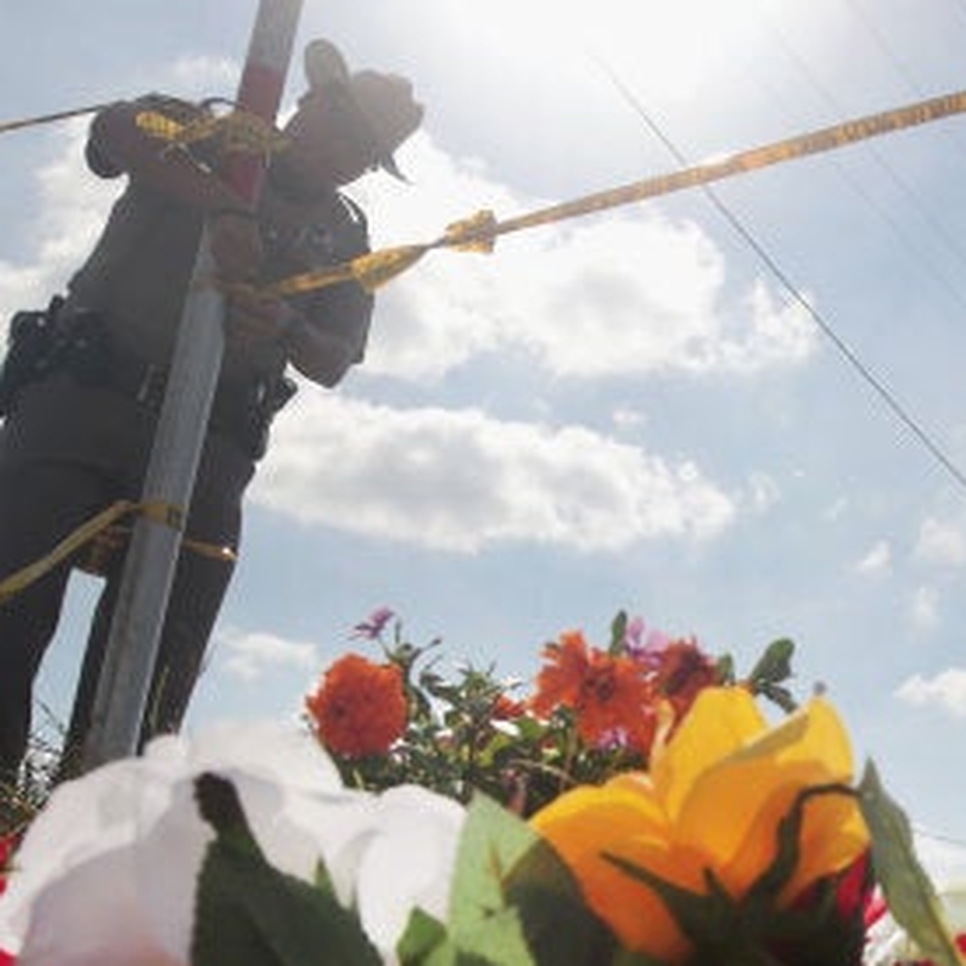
Query: Give the depth of the uniform pants at pixel (26, 526) relative to the camera. Measure in metres. Digits only.
Result: 3.31
Query: Give the depth of the uniform shirt at pixel (166, 274) relative to the camera. Measure in metres. Digits only.
Result: 3.65
Query: Give the depth of the police officer at pixel (124, 379) relative to the camera. Measure in metres. Digits only.
Result: 3.52
